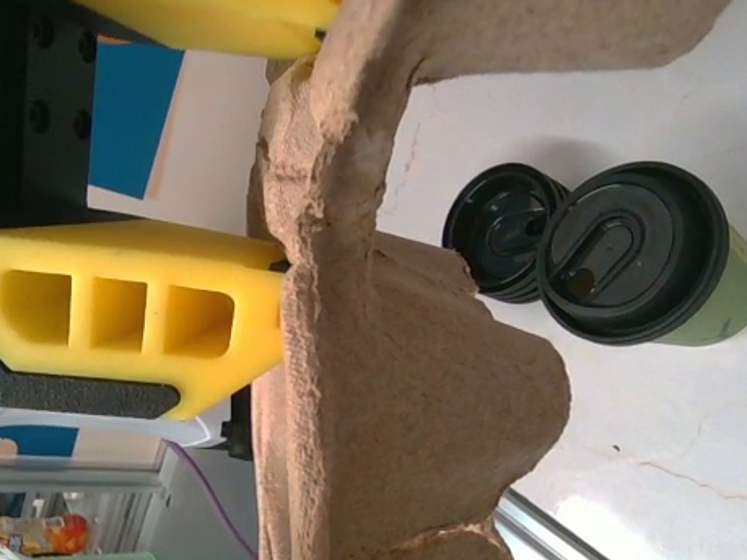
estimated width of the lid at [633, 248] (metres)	0.081
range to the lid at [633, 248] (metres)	0.294
